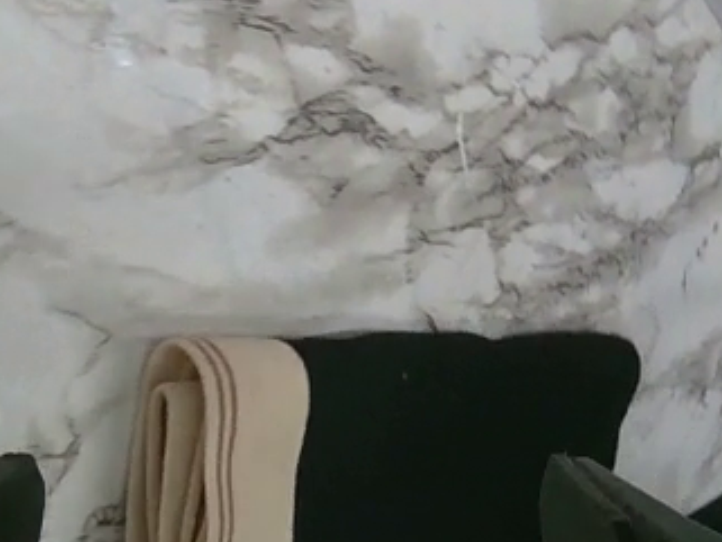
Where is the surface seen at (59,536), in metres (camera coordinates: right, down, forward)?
(-0.075, 0.066, 0.211)

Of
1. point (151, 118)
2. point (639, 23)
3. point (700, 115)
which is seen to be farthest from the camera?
point (700, 115)

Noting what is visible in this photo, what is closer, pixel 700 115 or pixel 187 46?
pixel 187 46

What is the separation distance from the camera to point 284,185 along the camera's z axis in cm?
24.9

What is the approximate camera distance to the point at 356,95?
10.36 inches

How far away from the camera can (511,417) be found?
32.9 centimetres

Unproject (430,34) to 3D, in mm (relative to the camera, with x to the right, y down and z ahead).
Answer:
(21, -72, 282)

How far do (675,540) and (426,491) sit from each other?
0.668ft

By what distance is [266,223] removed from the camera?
246mm

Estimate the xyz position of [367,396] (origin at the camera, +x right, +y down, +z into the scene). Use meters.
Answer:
(0.002, 0.039, 0.271)

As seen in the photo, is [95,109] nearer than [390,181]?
Yes

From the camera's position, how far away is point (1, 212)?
19.3cm

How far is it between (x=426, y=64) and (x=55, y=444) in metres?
0.160

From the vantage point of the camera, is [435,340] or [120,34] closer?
[120,34]

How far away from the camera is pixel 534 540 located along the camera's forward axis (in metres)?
0.349

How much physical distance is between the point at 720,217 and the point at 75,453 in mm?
344

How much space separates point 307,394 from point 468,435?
0.100m

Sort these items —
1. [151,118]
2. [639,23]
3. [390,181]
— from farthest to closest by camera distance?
1. [639,23]
2. [390,181]
3. [151,118]

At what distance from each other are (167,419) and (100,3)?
0.098 meters

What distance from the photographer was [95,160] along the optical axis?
20.8 cm

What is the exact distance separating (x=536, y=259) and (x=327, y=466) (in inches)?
4.88

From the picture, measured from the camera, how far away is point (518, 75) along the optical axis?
31.5cm

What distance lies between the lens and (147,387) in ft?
0.725
